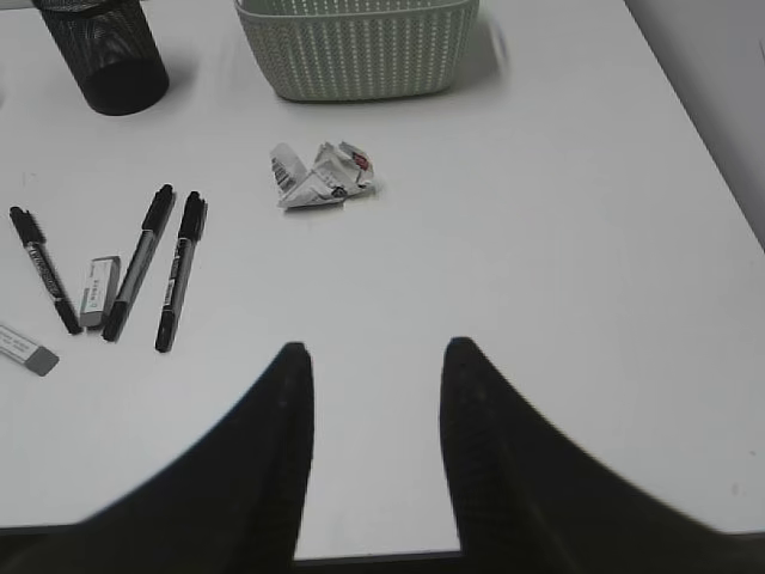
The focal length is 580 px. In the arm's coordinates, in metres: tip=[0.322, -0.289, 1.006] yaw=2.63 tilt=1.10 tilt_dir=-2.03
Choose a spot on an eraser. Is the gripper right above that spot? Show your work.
Eraser: pixel (99, 293)
Where the gripper would land: below the image
Gap right in the image ≈ -0.202 m
Gap up in the image ≈ 0.178 m
Image right, in the arm's axes = (cos(yaw), sin(yaw)) = (cos(2.63), sin(2.63)) = (-0.872, 0.490)
Image up, in the arm's axes = (-sin(yaw), cos(yaw)) = (-0.490, -0.872)
Move = gap right × image right + gap up × image up = -0.202 × (-0.872, 0.490) + 0.178 × (-0.490, -0.872) = (0.089, -0.254) m
New position = tip + move = (0.322, -0.289) + (0.089, -0.254) = (0.411, -0.543) m
Length of the move = √(0.089² + (-0.254)²) = 0.269 m
Lined up (within 0.02 m)? 0.269 ≥ 0.02, so no
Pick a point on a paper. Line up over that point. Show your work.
Paper: pixel (341, 173)
Where the gripper would land: below the image
Gap right in the image ≈ -0.042 m
Gap up in the image ≈ 0.271 m
Image right, in the arm's axes = (cos(yaw), sin(yaw)) = (cos(2.63), sin(2.63)) = (-0.872, 0.490)
Image up, in the arm's axes = (-sin(yaw), cos(yaw)) = (-0.490, -0.872)
Move = gap right × image right + gap up × image up = -0.042 × (-0.872, 0.490) + 0.271 × (-0.490, -0.872) = (-0.096, -0.257) m
New position = tip + move = (0.322, -0.289) + (-0.096, -0.257) = (0.226, -0.546) m
Length of the move = √((-0.096)² + (-0.257)²) = 0.274 m
Lined up before moving (within 0.02 m)? 0.274 ≥ 0.02, so no
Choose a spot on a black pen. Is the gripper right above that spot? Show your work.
Black pen: pixel (25, 224)
Where the gripper would land: below the image
Gap right in the image ≈ -0.276 m
Gap up in the image ≈ 0.245 m
Image right, in the arm's axes = (cos(yaw), sin(yaw)) = (cos(2.63), sin(2.63)) = (-0.872, 0.490)
Image up, in the arm's axes = (-sin(yaw), cos(yaw)) = (-0.490, -0.872)
Move = gap right × image right + gap up × image up = -0.276 × (-0.872, 0.490) + 0.245 × (-0.490, -0.872) = (0.121, -0.349) m
New position = tip + move = (0.322, -0.289) + (0.121, -0.349) = (0.443, -0.638) m
Length of the move = √(0.121² + (-0.349)²) = 0.369 m
Lined up (within 0.02 m)? 0.369 ≥ 0.02, so no
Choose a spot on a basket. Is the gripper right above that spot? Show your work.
Basket: pixel (323, 50)
Where the gripper would land: below the image
Gap right in the image ≈ -0.054 m
Gap up in the image ≈ 0.374 m
Image right, in the arm's axes = (cos(yaw), sin(yaw)) = (cos(2.63), sin(2.63)) = (-0.872, 0.490)
Image up, in the arm's axes = (-sin(yaw), cos(yaw)) = (-0.490, -0.872)
Move = gap right × image right + gap up × image up = -0.054 × (-0.872, 0.490) + 0.374 × (-0.490, -0.872) = (-0.136, -0.353) m
New position = tip + move = (0.322, -0.289) + (-0.136, -0.353) = (0.186, -0.642) m
Length of the move = √((-0.136)² + (-0.353)²) = 0.378 m
Lined up (within 0.02 m)? 0.378 ≥ 0.02, so no
